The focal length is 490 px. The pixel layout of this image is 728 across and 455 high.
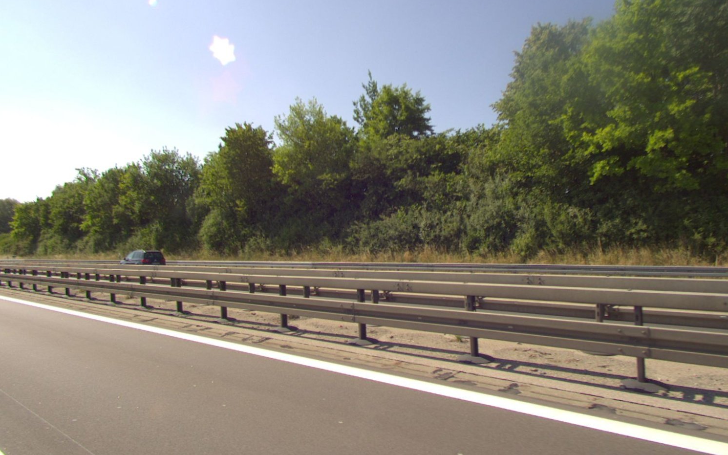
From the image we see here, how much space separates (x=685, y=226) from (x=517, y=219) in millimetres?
7268

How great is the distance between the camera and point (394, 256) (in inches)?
1108

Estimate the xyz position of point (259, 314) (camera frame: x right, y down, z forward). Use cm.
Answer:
(-239, 194, 1106)

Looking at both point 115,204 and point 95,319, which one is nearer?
point 95,319

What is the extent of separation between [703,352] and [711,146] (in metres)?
23.1

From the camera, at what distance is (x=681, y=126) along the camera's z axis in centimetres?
2327

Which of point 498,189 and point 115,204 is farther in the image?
point 115,204

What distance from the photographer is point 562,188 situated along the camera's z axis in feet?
81.3

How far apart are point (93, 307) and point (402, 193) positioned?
22.0m

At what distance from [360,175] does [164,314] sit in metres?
22.9

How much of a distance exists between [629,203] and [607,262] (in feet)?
9.20

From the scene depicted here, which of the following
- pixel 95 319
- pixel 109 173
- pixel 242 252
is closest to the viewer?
pixel 95 319

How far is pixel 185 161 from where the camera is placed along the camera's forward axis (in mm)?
53893

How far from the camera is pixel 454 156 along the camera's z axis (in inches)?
1266

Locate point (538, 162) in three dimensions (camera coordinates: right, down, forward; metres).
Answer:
(9.00, -3.27, 25.39)

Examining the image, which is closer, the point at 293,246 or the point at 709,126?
the point at 709,126

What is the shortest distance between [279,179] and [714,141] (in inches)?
1062

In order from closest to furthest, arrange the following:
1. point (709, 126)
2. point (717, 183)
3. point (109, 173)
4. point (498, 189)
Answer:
point (709, 126), point (717, 183), point (498, 189), point (109, 173)

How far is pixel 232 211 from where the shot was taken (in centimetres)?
4396

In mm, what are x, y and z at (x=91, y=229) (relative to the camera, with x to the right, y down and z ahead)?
(-36566, 256, 64959)

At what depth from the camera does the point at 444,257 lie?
87.3ft

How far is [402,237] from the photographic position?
95.2 ft

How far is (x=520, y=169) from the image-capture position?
2535 centimetres
